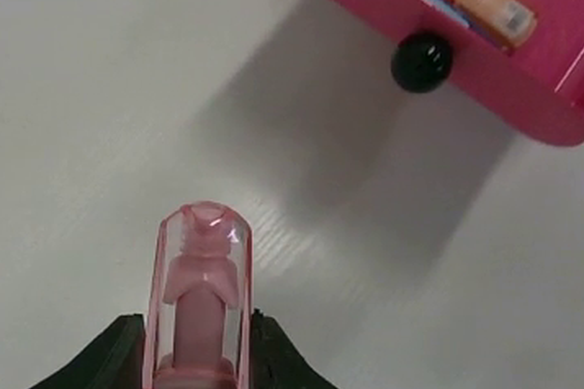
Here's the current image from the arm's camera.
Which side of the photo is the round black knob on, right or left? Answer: Right.
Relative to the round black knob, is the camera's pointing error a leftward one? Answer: Yes.
